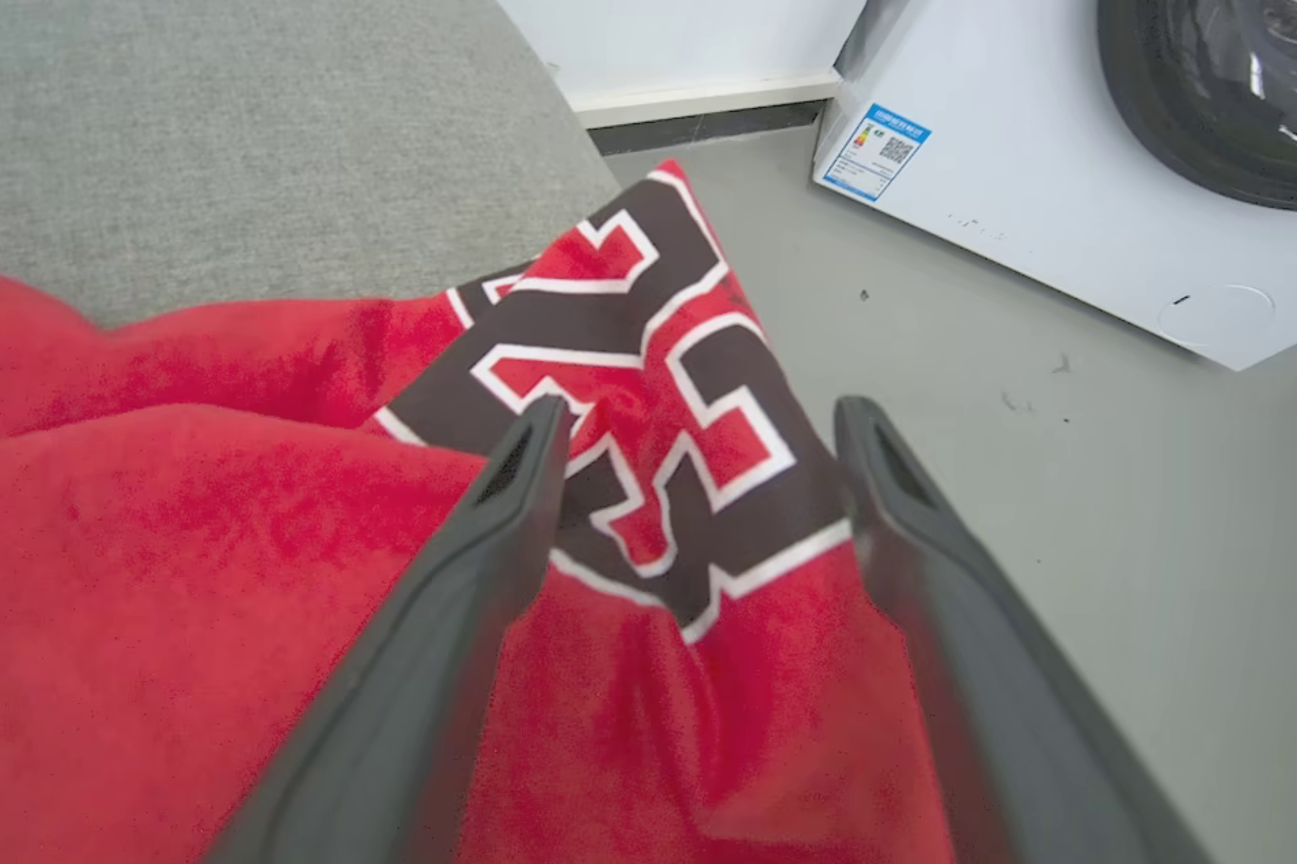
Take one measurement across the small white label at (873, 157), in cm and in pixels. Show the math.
Actual span ≈ 9.9 cm
Endpoints: (852, 191), (900, 117)
Span in the image = sqrt((900 - 852)^2 + (191 - 117)^2) = 88 px
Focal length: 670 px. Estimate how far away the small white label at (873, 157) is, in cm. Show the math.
Distance from the camera = focal length * actual span / span in the image = 670 * 9.9 / 88 = 75.4 cm
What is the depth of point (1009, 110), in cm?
67.2
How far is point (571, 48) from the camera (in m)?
0.580
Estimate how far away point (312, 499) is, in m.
0.105
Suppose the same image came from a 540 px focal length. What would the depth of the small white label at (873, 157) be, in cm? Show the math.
Distance from the camera = focal length * actual span / span in the image = 540 * 9.9 / 88 = 60.8 cm
